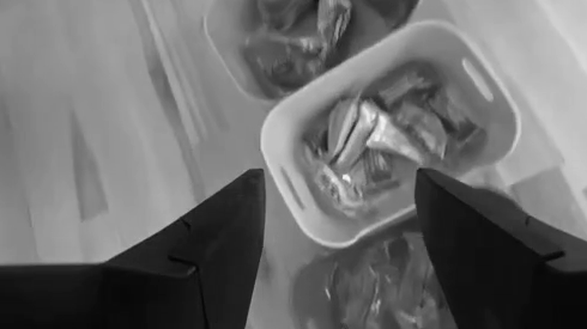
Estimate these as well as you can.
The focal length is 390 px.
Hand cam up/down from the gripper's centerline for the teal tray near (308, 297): Down.
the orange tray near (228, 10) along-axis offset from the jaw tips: 230 millimetres.
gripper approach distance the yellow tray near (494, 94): 147 millimetres.
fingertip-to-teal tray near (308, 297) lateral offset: 11 millimetres left.
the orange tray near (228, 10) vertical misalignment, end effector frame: 27 millimetres up.
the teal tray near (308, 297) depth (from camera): 260 millimetres.
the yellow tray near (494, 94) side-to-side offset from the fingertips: 110 millimetres right.
